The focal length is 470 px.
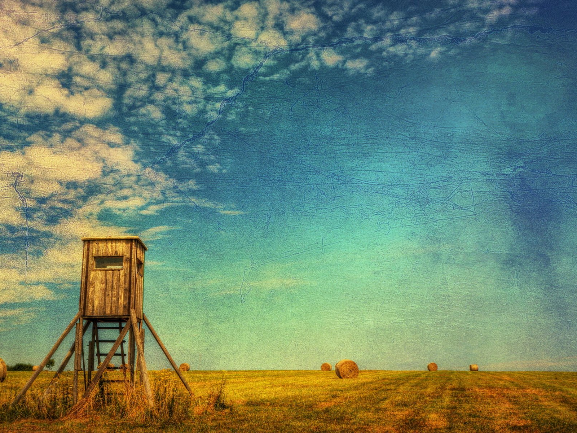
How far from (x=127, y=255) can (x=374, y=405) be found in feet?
31.2

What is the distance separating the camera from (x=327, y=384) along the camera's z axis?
24884 millimetres

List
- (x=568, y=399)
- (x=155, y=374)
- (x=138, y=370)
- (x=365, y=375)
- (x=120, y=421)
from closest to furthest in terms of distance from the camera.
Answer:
(x=120, y=421), (x=138, y=370), (x=568, y=399), (x=155, y=374), (x=365, y=375)

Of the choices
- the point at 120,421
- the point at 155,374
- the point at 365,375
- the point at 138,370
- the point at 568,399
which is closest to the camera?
the point at 120,421

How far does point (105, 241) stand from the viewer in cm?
1549

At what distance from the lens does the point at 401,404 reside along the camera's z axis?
632 inches

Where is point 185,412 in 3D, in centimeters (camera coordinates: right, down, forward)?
(-287, 547, 1306)

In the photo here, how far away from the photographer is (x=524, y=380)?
2782 centimetres

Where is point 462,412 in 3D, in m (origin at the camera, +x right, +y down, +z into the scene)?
(5.18, 5.86, 14.32)

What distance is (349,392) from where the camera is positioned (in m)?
20.3

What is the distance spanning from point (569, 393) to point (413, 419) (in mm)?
11193

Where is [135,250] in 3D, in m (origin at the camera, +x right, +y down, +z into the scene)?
(-5.11, 1.15, 15.56)

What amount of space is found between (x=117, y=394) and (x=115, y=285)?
335 cm

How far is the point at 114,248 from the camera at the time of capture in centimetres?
1546

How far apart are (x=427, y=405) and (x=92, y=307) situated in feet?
37.7

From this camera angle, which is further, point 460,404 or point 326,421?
point 460,404

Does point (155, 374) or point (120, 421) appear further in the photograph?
point (155, 374)

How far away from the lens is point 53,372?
36.1m

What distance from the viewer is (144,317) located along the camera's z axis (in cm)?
1613

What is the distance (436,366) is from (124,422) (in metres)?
39.4

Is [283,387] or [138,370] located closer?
[138,370]

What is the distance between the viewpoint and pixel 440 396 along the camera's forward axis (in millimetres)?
18655

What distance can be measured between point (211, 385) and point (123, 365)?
30.5ft
